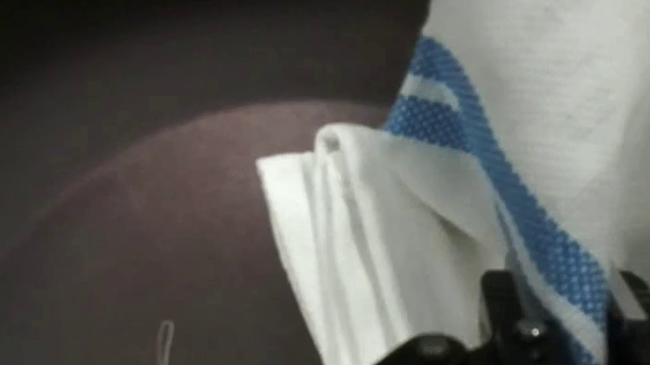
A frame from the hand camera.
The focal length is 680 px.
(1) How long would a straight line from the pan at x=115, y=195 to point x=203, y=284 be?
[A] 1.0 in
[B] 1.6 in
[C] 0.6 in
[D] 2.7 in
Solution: [B]
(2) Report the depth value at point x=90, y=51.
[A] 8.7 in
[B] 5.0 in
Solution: [A]
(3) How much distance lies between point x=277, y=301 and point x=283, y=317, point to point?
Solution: 0.2 in
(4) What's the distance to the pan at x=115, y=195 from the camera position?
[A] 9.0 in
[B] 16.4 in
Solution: [A]
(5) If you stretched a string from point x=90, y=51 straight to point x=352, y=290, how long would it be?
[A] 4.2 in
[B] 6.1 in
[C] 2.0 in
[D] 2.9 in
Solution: [A]
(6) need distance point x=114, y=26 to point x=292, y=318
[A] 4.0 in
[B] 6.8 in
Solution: [A]
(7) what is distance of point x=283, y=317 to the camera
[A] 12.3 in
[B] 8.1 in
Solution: [B]
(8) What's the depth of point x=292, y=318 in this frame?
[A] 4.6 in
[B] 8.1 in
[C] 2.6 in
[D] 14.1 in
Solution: [B]
